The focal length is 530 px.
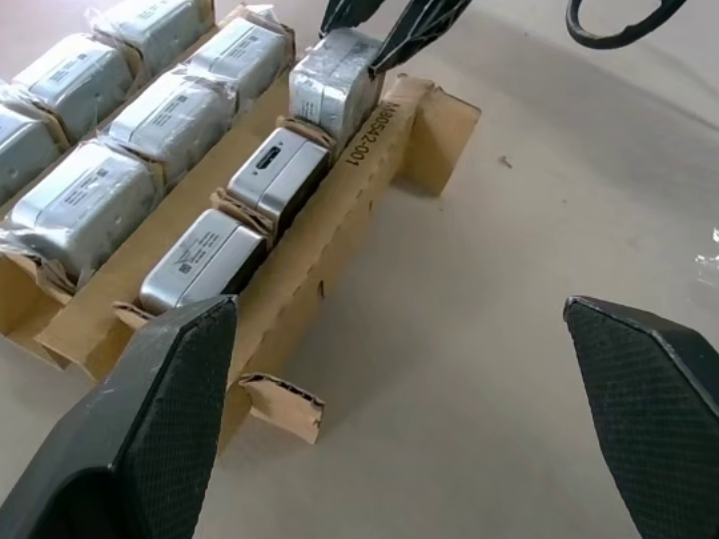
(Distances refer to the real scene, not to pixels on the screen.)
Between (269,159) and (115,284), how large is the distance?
0.226 feet

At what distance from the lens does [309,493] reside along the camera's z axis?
16.4cm

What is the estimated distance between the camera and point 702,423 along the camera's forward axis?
64 mm

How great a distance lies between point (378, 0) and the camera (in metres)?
0.223

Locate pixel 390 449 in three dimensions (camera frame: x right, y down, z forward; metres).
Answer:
(0.010, 0.061, 0.177)

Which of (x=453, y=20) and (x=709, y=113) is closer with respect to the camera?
(x=453, y=20)

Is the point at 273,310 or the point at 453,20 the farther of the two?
the point at 453,20

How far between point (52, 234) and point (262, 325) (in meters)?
0.068

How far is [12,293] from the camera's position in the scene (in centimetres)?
17.4

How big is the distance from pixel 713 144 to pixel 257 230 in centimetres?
27.7

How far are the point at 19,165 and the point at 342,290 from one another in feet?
0.406

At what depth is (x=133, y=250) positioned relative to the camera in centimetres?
17.1

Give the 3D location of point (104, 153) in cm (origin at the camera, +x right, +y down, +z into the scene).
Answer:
(-8.6, -3.9, 17.6)

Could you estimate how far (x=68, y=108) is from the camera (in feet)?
0.632

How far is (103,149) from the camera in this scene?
177 millimetres

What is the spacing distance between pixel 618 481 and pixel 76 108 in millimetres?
207

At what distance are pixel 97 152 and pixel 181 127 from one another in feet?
0.095

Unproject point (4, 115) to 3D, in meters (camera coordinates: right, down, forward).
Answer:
(-0.124, -0.054, 0.182)

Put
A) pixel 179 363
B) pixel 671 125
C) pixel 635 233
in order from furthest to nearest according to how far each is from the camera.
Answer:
pixel 671 125 → pixel 635 233 → pixel 179 363

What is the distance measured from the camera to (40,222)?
0.157 meters

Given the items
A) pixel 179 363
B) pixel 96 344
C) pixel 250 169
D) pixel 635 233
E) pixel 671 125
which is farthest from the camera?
pixel 671 125

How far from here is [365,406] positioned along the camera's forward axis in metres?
0.185

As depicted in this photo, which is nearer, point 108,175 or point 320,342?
point 108,175
